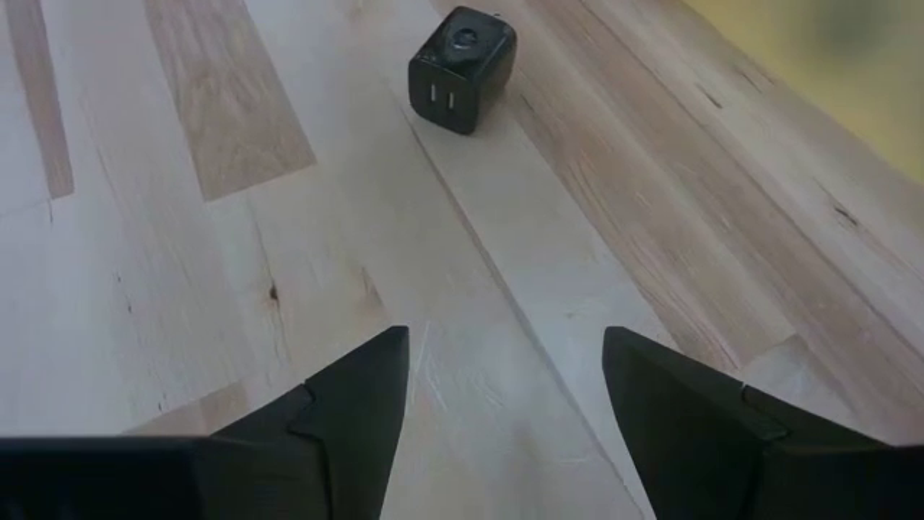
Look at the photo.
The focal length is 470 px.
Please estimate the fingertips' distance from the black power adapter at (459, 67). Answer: approx 118 millimetres
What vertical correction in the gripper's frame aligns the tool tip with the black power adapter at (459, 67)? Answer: 63 millimetres up
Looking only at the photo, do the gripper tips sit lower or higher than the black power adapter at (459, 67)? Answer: lower
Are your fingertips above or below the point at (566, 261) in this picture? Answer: below
